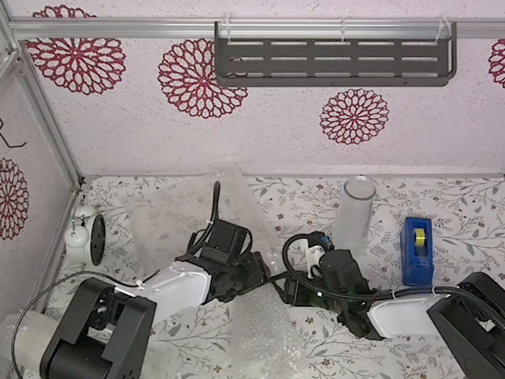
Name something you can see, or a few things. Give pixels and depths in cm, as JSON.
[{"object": "blue tape dispenser", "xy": [418, 258], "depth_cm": 101.1}]
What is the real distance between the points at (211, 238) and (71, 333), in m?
0.316
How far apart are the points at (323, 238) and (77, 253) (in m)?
0.521
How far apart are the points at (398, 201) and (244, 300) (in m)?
0.509
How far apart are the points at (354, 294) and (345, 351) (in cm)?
19.5
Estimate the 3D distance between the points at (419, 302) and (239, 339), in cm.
36.2
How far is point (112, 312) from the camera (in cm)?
55.4
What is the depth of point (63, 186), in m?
1.251
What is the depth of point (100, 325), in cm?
55.1
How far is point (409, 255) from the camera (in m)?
1.026
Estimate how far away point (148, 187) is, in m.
1.225
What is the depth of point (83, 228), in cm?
97.6
